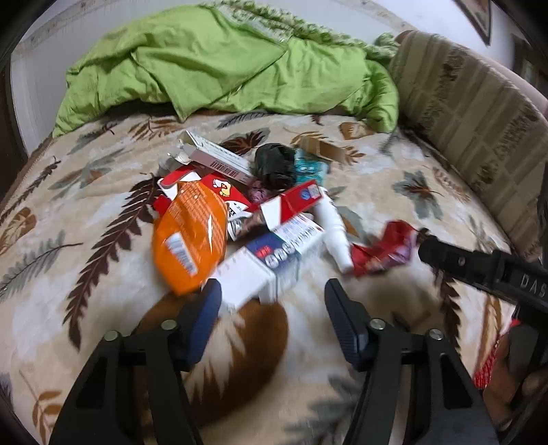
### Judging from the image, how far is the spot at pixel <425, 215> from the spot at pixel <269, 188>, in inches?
10 inches

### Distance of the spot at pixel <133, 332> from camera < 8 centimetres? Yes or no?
no

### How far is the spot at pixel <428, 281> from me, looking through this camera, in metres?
0.19 metres

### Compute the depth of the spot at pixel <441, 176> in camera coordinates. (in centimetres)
41 centimetres

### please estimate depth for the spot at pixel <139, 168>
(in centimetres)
26 centimetres

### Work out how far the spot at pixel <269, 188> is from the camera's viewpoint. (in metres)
0.23 metres

